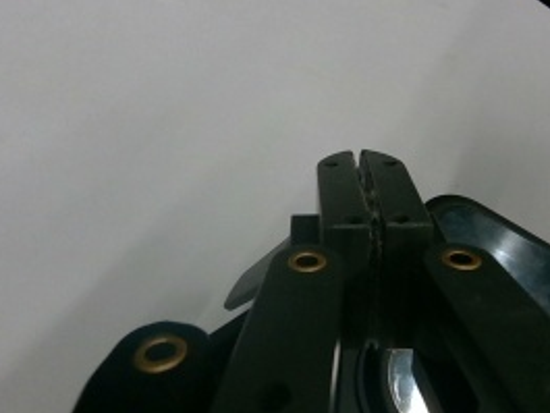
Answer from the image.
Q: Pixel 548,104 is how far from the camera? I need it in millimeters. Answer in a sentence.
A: Looking through the camera, pixel 548,104 is about 322 mm away.
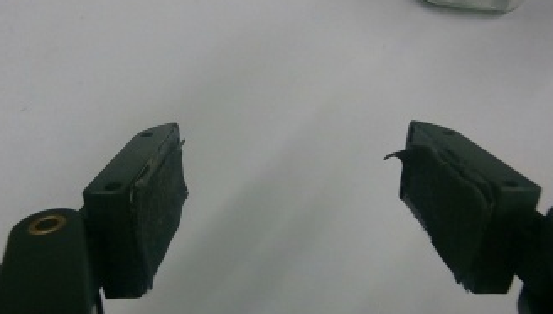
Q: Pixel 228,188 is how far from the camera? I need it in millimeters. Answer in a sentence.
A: Looking through the camera, pixel 228,188 is about 180 mm away.
